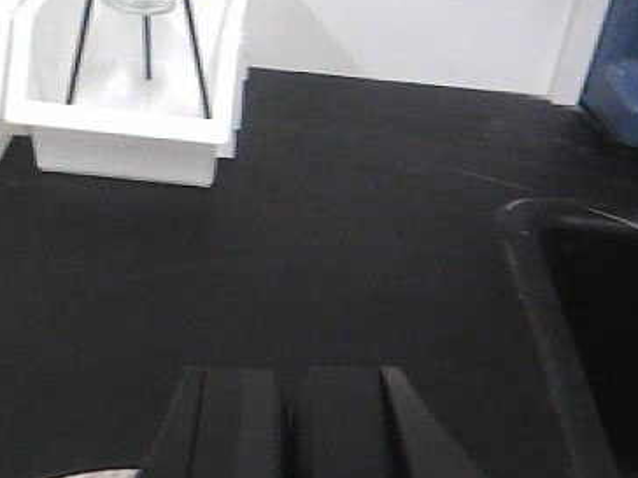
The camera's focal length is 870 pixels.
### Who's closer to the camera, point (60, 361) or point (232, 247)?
The closer one is point (60, 361).

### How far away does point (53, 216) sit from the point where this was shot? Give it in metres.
Around 0.596 meters.

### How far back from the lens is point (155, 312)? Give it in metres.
Maybe 0.533 meters.

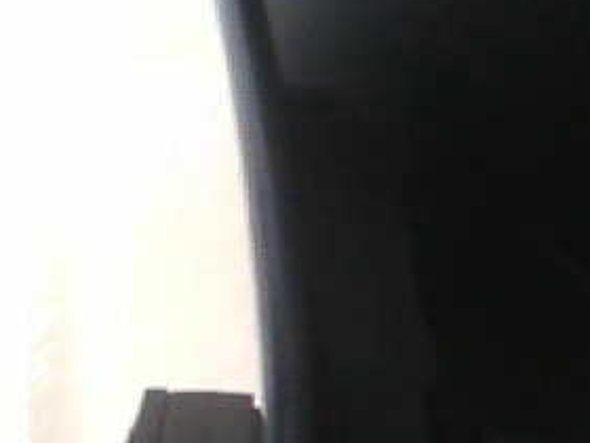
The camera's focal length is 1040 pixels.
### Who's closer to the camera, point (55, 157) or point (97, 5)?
The closer one is point (97, 5).

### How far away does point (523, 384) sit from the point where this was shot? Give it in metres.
Around 0.189 meters.

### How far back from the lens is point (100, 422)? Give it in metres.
Maybe 0.234 meters.

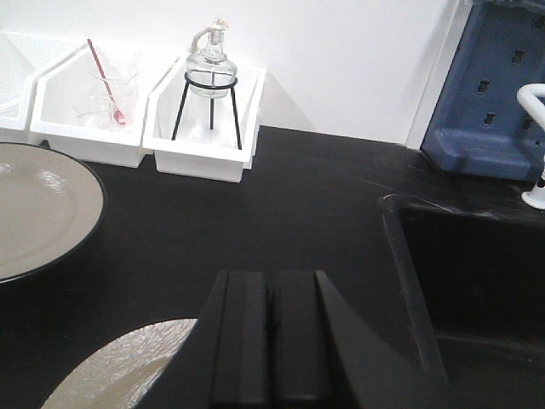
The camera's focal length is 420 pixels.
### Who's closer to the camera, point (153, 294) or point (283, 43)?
The closer one is point (153, 294).

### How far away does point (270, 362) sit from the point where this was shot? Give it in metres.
Around 0.083 meters.

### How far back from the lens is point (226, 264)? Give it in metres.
Maybe 0.506 meters.

